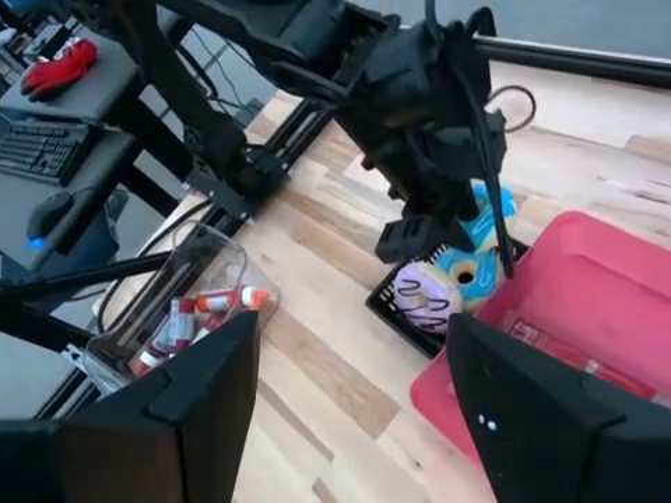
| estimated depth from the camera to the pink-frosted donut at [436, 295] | 482 mm |
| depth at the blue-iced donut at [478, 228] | 471 mm |
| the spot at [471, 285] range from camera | 490 mm |
